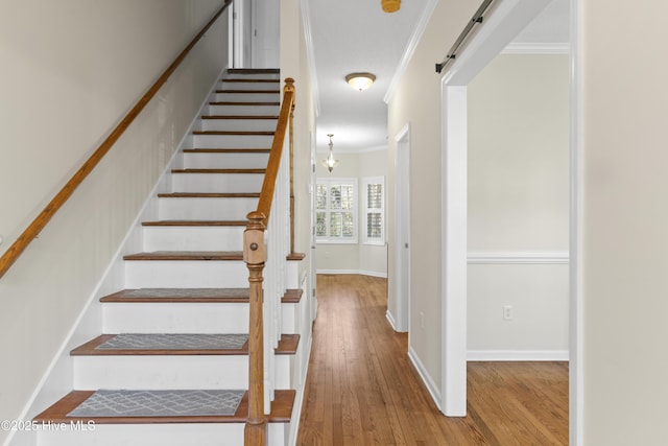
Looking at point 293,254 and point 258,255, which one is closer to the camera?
point 258,255

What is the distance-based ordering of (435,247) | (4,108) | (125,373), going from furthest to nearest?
(435,247) → (125,373) → (4,108)

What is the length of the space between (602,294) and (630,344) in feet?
0.50

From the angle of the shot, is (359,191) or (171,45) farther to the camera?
(359,191)

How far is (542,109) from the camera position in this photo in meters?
3.41

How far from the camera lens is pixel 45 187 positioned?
1625 millimetres

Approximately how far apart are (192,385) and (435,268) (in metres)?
1.72

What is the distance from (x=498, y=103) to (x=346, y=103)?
7.22 ft

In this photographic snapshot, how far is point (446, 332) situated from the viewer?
2.45 m

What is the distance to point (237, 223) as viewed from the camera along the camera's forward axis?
2.50 meters

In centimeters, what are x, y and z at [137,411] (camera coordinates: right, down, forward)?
(-80, 77, 157)

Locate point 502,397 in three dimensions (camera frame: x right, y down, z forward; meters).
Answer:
(1.20, 1.24, 2.72)

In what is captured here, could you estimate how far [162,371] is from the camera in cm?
176

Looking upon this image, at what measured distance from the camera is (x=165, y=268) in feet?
7.38

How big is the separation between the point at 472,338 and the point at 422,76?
7.54 ft

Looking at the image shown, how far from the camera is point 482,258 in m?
3.40

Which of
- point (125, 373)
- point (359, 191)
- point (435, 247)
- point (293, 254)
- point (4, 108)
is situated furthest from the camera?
point (359, 191)

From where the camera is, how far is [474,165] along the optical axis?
3.40 metres

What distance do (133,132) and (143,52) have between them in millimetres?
567

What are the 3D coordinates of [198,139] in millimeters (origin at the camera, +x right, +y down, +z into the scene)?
(-1183, -731, 3355)

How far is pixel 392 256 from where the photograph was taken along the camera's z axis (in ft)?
15.3

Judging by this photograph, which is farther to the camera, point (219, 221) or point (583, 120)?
point (219, 221)

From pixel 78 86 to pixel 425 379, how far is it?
9.47ft
